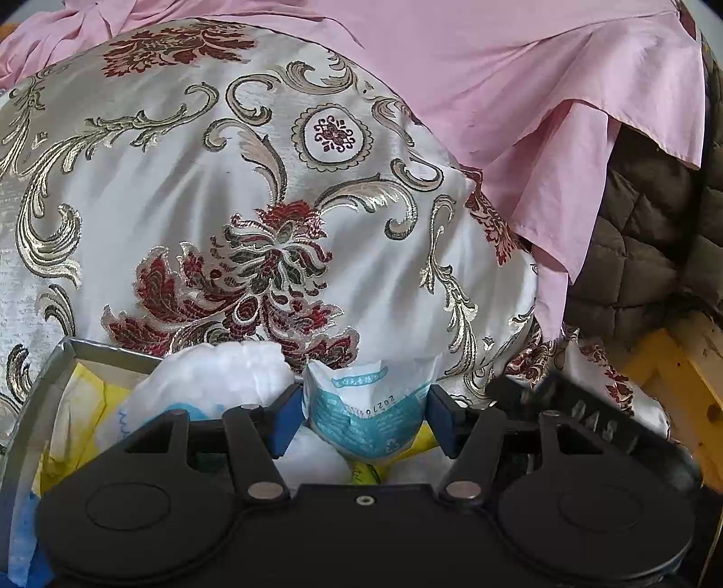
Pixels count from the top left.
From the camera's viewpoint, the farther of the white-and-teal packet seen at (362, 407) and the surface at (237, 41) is the surface at (237, 41).
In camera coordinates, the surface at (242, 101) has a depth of 20.5 cm.
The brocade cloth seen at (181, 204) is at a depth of 17.6 cm.
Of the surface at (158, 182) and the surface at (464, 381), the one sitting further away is the surface at (464, 381).
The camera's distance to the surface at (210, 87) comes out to 19.2 cm.
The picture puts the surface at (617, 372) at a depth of 37.6 cm.
